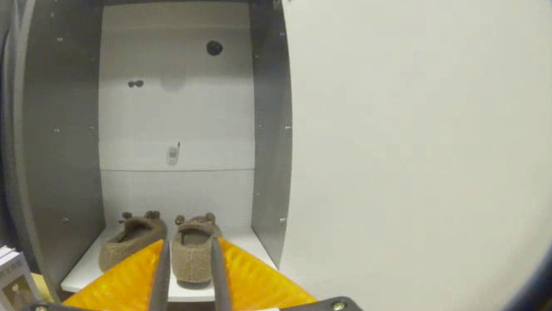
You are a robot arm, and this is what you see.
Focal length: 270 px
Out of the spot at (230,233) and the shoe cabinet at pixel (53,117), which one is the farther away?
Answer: spot at (230,233)
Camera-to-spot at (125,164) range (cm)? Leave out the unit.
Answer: 53
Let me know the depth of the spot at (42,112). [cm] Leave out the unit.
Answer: 26
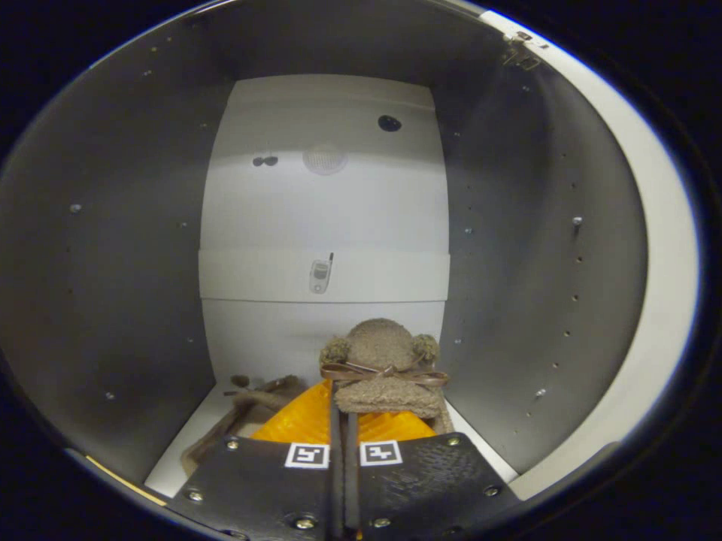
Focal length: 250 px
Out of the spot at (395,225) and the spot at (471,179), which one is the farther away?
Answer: spot at (395,225)
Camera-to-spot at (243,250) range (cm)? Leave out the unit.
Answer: 29
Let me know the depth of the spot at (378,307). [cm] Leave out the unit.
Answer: 33
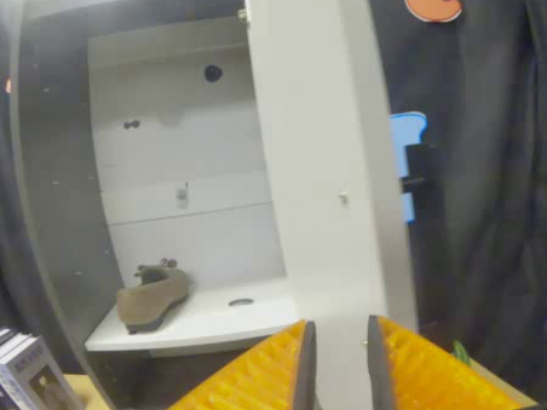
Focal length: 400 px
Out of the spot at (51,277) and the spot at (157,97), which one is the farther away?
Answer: spot at (157,97)
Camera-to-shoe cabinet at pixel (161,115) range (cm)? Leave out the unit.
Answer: 76
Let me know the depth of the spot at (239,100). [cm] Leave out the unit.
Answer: 78
